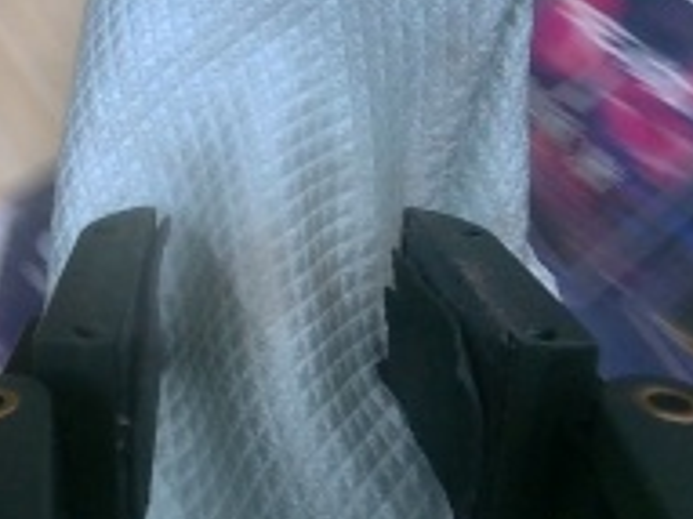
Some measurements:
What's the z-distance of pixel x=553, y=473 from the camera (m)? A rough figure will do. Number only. 0.07
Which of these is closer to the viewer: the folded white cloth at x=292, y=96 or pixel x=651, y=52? folded white cloth at x=292, y=96
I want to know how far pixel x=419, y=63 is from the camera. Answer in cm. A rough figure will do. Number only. 10
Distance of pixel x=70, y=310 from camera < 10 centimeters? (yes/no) yes
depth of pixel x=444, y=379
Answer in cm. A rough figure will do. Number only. 8
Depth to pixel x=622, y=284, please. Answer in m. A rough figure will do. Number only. 0.12
